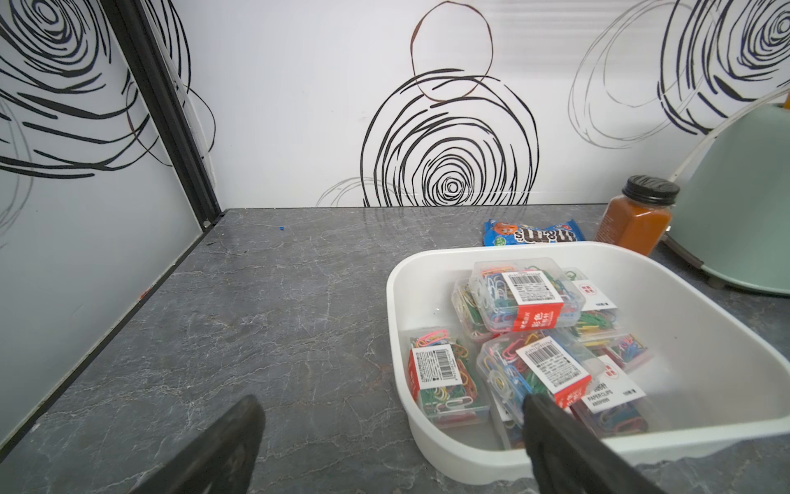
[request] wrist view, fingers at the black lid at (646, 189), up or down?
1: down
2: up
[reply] 2
